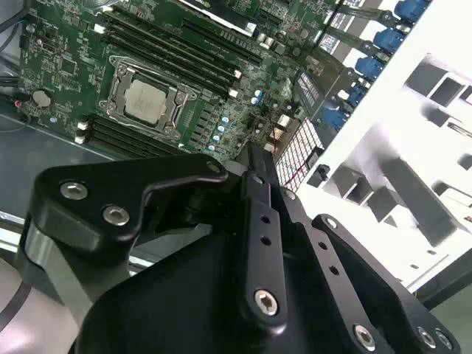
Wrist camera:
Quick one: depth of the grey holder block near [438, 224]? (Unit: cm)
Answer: 28.8
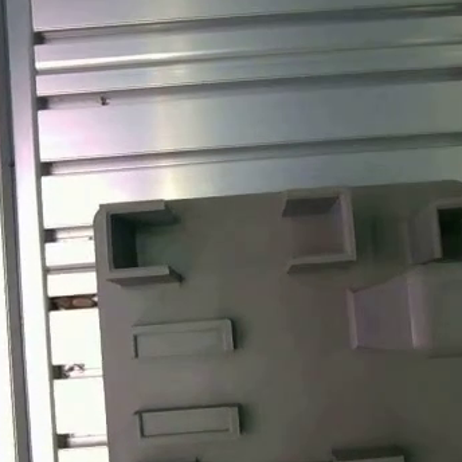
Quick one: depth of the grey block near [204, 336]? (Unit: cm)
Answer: 29.2
